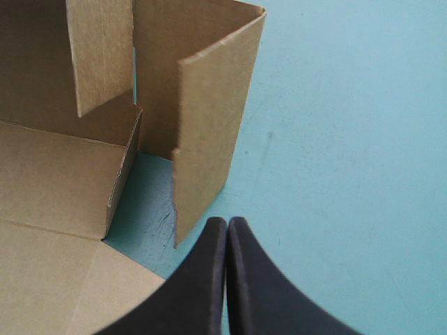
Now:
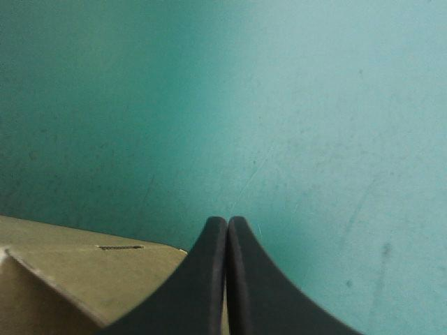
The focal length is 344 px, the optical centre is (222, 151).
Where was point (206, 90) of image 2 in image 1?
hidden
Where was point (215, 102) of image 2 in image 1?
hidden
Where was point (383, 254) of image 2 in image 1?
[268, 137]
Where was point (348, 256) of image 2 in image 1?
[247, 137]
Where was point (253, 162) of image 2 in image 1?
hidden
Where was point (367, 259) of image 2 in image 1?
[258, 139]
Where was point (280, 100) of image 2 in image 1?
hidden
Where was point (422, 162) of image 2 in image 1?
[293, 93]
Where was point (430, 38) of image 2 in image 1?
[300, 35]
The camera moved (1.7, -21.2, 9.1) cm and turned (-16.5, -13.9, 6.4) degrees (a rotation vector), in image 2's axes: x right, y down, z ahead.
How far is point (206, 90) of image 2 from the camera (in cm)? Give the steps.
Same point in image 1: hidden, so can't triangulate
Depth by eye ≈ 30.7 cm
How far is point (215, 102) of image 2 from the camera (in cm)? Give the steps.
Same point in image 1: hidden, so can't triangulate
Depth by eye ≈ 30.4 cm
